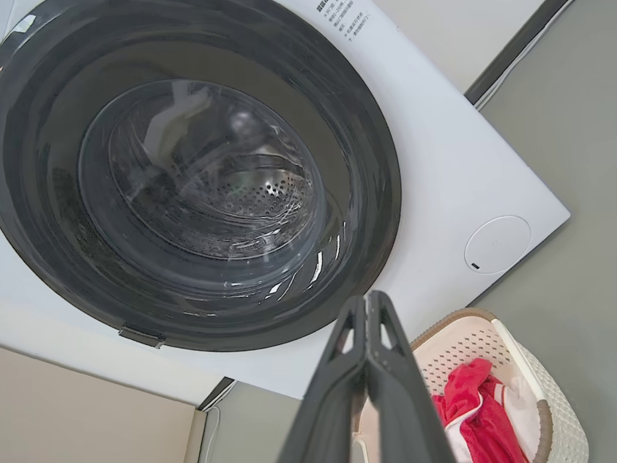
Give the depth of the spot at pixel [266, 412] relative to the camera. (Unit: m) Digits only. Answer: 1.127
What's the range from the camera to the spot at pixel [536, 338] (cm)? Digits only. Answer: 47.9
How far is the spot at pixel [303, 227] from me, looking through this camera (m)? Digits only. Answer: 0.521
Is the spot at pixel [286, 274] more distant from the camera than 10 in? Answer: Yes.
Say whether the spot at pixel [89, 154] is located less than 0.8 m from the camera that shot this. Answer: Yes.
